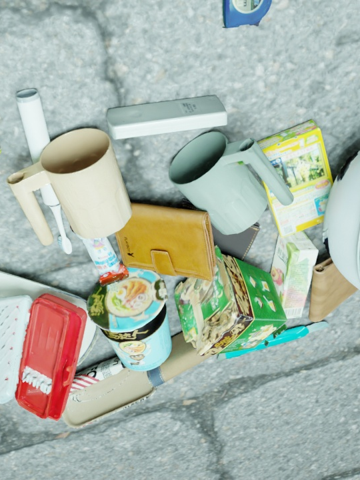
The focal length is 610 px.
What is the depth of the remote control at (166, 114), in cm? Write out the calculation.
Edge pixels: (107, 124), (225, 109)
True span parallel to the image plane ≈ 13.7 cm
Span in the image = √((225 − 107)² + (124 − 109)²) = 119 px
Distance = focal length × true span ÷ span in the image = 610 × 13.7 ÷ 119 = 70.2 cm
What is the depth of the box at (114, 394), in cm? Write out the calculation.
Edge pixels: (62, 416), (148, 378)
True span parallel to the image plane ≈ 14.1 cm
Span in the image = √((148 − 62)² + (416 − 378)²) = 94 px
Distance = focal length × true span ÷ span in the image = 610 × 14.1 ÷ 94 = 91.5 cm
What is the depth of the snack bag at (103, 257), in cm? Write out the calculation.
Edge pixels: (79, 235), (102, 285)
True span parallel to the image plane ≈ 7.2 cm
Span in the image = √((102 − 79)² + (285 − 235)²) = 55 px
Distance = focal length × true span ÷ span in the image = 610 × 7.2 ÷ 55 = 79.9 cm
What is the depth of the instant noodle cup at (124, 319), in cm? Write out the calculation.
Edge pixels: (133, 267), (133, 370)
True span parallel to the image plane ≈ 14.2 cm
Span in the image = 370 − 267 = 103 px
Distance = focal length × true span ÷ span in the image = 610 × 14.2 ÷ 103 = 84.1 cm
